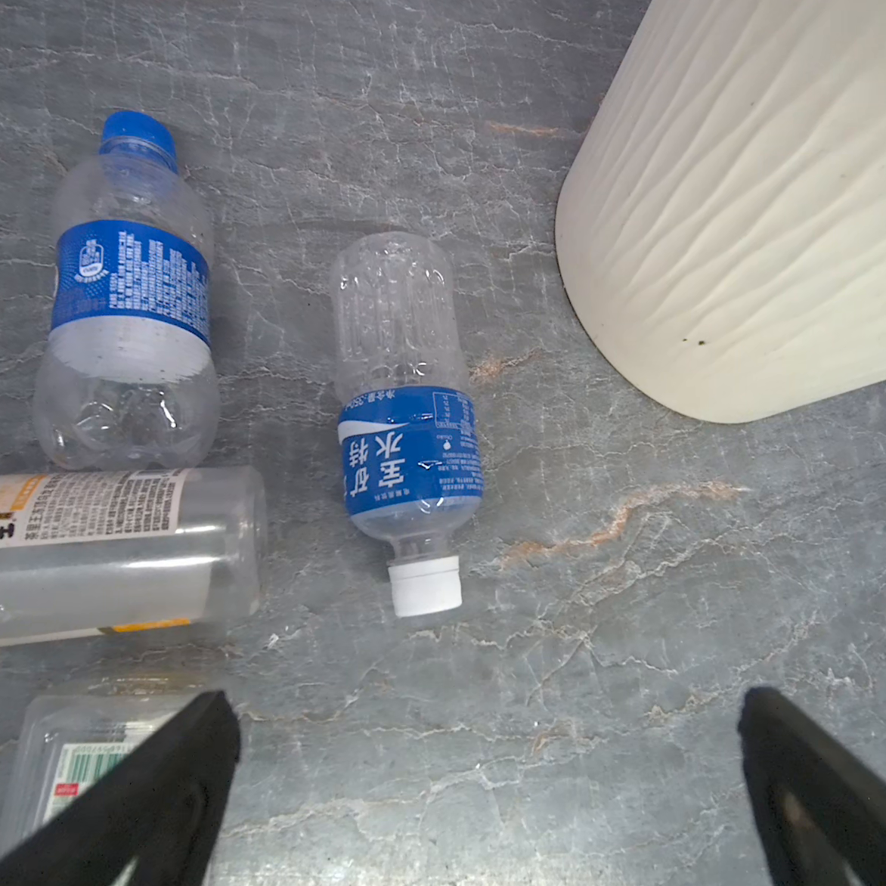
To slide the white-cap blue-label bottle seen at column 408, row 426 horizontally in the image until it touches the green-white label bottle seen at column 72, row 755, which way does the white-cap blue-label bottle seen at column 408, row 426 move, left or right? -> Left
Which side of the white-cap blue-label bottle seen at column 408, row 426 is the green-white label bottle seen at column 72, row 755 not on, right or left? -> Right
After spinning the image a full circle, would the blue-cap bottle seen at column 128, row 302 lie left or right of centre? -> Left
